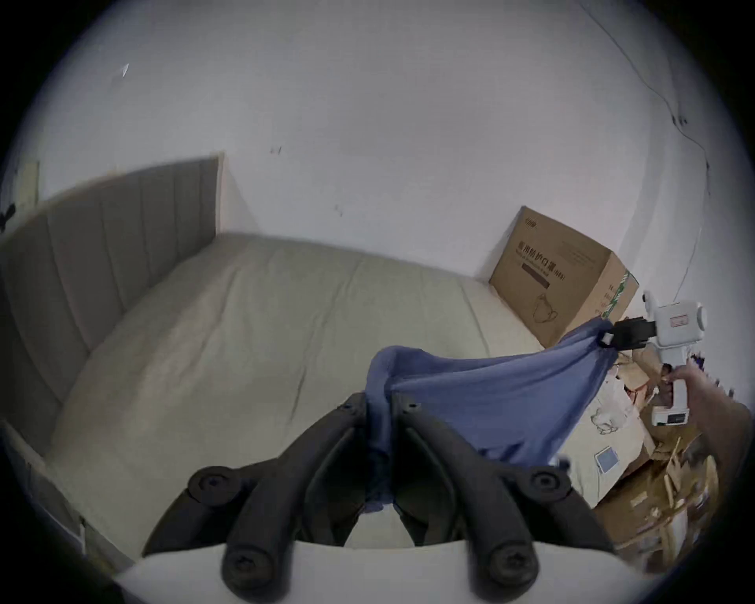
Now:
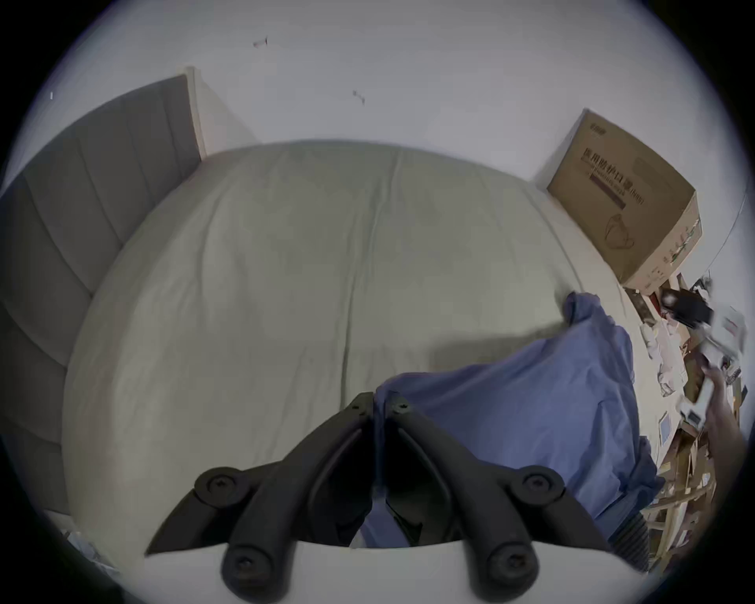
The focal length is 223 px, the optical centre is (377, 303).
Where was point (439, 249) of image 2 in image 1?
[369, 330]
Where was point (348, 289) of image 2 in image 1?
[310, 347]
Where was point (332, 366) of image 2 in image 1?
[295, 383]
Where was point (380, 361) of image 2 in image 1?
[321, 384]
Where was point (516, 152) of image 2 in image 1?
[460, 252]
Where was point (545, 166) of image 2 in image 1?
[486, 261]
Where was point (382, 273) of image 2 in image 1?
[330, 340]
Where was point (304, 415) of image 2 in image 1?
[276, 404]
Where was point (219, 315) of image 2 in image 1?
[234, 349]
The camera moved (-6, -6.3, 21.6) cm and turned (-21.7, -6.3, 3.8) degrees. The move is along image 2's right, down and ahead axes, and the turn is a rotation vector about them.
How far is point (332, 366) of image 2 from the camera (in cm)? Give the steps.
Same point in image 1: (295, 383)
Lens distortion: too large to triangulate
Depth ≈ 22.4 cm
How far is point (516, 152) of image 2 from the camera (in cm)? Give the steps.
Same point in image 1: (460, 252)
Lens distortion: too large to triangulate
Depth ≈ 68.1 cm
